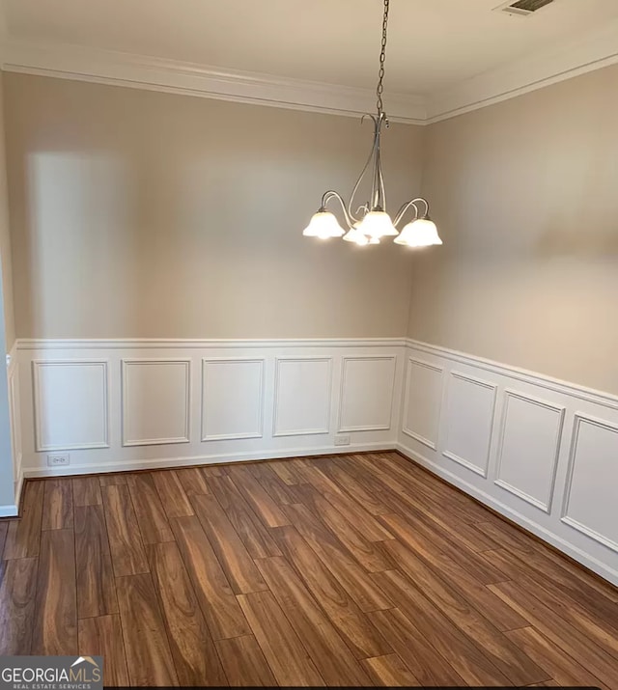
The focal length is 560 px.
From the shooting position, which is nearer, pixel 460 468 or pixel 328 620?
pixel 328 620

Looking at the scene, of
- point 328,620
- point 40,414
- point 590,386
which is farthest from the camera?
point 40,414

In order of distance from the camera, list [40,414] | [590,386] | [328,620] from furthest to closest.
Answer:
[40,414], [590,386], [328,620]

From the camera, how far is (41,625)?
7.79 feet

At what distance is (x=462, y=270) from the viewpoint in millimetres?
3973

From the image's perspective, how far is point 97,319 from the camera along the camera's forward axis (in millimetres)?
3812

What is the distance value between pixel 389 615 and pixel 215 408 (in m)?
2.10

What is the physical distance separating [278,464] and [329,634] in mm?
1971

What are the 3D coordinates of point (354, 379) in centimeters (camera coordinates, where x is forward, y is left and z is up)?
(456, -37, -28)

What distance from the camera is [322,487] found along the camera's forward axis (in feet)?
13.0

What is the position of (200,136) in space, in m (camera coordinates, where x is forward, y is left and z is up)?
(3.85, 0.75, 1.43)

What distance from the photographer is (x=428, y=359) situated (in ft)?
14.3

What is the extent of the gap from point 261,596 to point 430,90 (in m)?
3.52

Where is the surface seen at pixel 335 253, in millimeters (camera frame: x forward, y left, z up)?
(4312, -205, 707)

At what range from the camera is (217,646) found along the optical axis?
2.32 metres

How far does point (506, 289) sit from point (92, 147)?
2825 millimetres

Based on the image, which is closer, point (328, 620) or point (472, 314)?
point (328, 620)

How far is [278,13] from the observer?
9.26 feet

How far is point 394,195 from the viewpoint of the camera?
14.4 ft

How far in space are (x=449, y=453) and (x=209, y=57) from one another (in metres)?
3.16

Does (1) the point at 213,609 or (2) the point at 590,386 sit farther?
(2) the point at 590,386

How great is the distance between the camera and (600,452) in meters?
2.97

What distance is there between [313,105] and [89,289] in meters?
2.04
